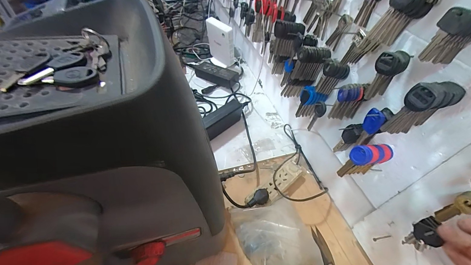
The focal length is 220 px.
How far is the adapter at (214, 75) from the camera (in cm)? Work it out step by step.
Endpoints: (194, 66), (238, 81)
Real size ~ 17.3 cm
Size in the image = sqrt((238 - 194)**2 + (81 - 66)**2) = 46 px
Distance = focal length * real size / size in the image = 220 * 17.3 / 46 = 82.7 cm
